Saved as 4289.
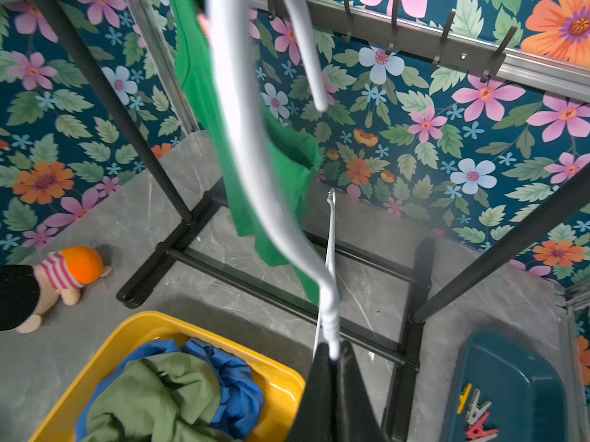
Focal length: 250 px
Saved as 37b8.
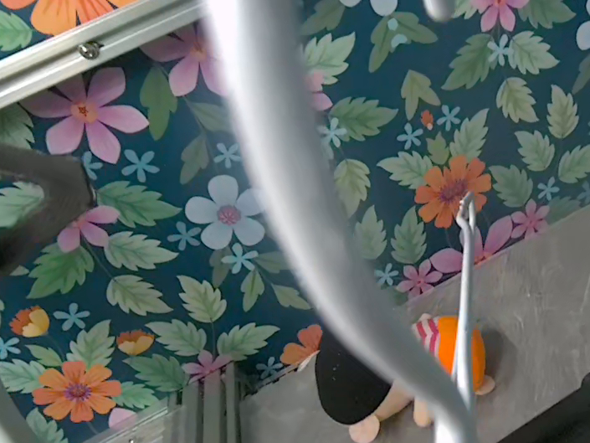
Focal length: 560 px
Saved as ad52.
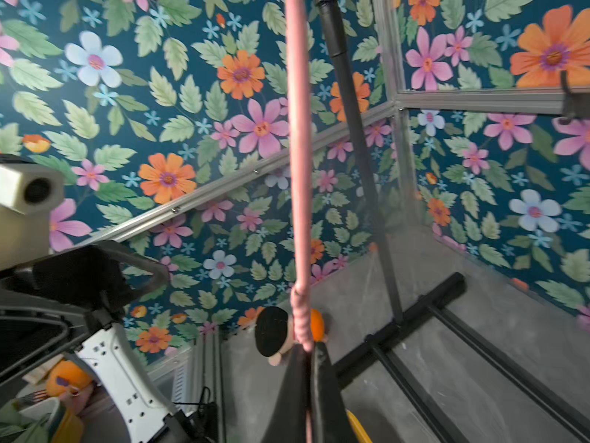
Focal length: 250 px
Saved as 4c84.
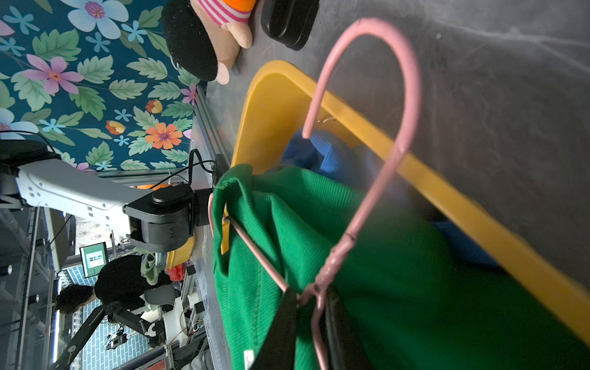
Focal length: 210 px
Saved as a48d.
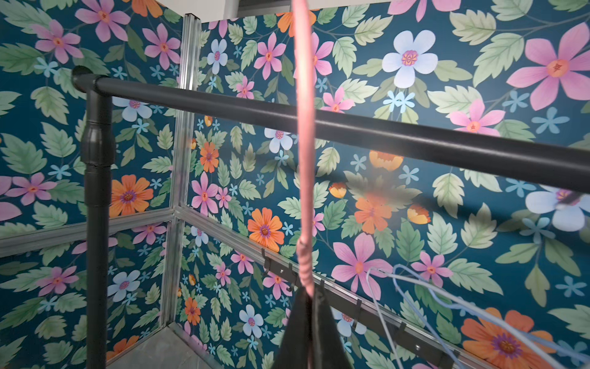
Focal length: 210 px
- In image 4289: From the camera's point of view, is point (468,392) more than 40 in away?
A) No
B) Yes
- A)
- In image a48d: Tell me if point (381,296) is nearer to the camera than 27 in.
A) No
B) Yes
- B)
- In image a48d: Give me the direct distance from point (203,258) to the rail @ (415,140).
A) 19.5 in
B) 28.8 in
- B)
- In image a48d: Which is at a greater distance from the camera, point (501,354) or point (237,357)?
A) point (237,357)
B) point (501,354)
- A)
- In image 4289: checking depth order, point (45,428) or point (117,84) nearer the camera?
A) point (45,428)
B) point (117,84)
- A)
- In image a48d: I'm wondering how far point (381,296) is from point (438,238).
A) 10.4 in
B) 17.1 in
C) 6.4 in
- C)
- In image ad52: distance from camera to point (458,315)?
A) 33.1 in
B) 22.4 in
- B)
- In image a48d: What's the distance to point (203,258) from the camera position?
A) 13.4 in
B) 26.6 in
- B)
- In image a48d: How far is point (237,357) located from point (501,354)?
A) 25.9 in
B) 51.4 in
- A)
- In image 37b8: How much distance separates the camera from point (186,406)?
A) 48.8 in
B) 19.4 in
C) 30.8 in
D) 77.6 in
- C)
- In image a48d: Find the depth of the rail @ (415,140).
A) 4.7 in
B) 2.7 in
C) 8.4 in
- A)
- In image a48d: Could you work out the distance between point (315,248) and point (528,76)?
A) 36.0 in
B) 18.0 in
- B)
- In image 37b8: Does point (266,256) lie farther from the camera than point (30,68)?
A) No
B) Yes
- B)
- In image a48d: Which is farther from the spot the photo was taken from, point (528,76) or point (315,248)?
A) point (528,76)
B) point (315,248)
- B)
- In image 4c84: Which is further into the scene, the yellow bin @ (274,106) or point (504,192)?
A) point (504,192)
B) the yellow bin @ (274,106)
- B)
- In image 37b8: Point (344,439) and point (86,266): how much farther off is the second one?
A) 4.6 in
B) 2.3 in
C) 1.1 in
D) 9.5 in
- A)
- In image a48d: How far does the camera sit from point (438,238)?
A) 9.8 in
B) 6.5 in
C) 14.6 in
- C)
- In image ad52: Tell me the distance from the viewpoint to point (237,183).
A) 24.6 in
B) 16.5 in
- A)
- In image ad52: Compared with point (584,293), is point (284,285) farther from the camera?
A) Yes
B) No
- A)
